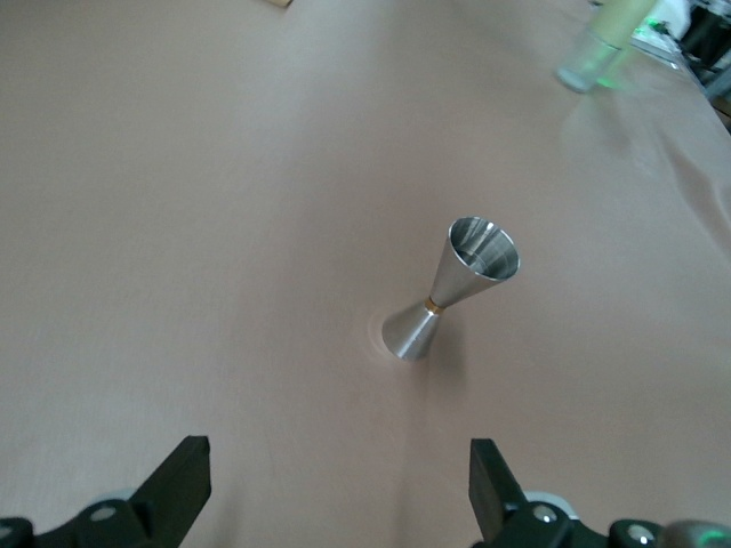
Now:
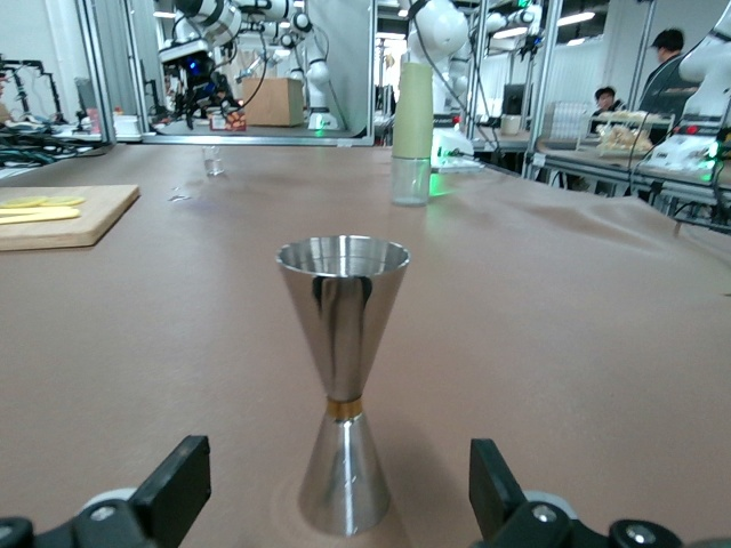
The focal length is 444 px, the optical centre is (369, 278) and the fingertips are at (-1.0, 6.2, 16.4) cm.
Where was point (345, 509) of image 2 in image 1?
[403, 347]
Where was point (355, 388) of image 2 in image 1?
[445, 304]
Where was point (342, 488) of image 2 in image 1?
[408, 337]
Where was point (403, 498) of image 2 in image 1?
[436, 353]
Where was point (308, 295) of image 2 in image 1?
[449, 254]
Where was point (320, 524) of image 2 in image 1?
[388, 342]
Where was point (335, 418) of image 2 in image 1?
[427, 307]
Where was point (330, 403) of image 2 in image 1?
[429, 299]
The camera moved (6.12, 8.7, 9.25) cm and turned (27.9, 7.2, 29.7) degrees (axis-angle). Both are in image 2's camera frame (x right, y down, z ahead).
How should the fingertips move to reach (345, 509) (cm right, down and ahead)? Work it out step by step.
In image 1: (403, 347)
Lens distortion: small
Corrected for the turn = (403, 347) rotated by (-27.9, -7.2, -29.7) degrees = (449, 577)
Disparity in x = 449 - 345 = 104 px
Pixels from centre = 449 - 369 = 80 px
Depth = (focal length * move right - pixels from centre * move ahead) / disparity = (444 * 6.12 - 80 * 9.25) / 104 = (2717.28 - 740) / 104 = 1977.28 / 104 = 19.0 cm
Right of the camera = (x - centre x) * depth / focal length = (345 - 369) * 19.0 / 444 = -1.0 cm
Down from the camera = (y - centre y) * depth / focal length = (509 - 278) * 19.0 / 444 = 9.9 cm
From the fingertips = (right, down, depth) - fingertips = (-1.0, 9.9, 19.0) - (-1.0, 6.2, 16.4) = (0.0, 3.7, 2.6) cm
If I closed now, would that point be between the fingertips? no
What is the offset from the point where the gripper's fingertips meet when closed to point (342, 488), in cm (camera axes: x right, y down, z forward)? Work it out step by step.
In image 1: (408, 337)
Lens distortion: small
Corrected for the turn = (408, 337) rotated by (-27.9, -7.2, -29.7) degrees = (447, 561)
Disparity in x = 447 - 342 = 105 px
Pixels from centre = 447 - 369 = 78 px
Depth = (focal length * move right - pixels from centre * move ahead) / disparity = (444 * 6.12 - 78 * 9.25) / 105 = (2717.28 - 721.5) / 105 = 1995.78 / 105 = 19.0 cm
Right of the camera = (x - centre x) * depth / focal length = (342 - 369) * 19.0 / 444 = -1.2 cm
Down from the camera = (y - centre y) * depth / focal length = (488 - 278) * 19.0 / 444 = 9.0 cm
From the fingertips = (right, down, depth) - fingertips = (-1.2, 9.0, 19.0) - (-1.0, 6.2, 16.4) = (-0.2, 2.8, 2.6) cm
If I closed now, would that point be between the fingertips? no
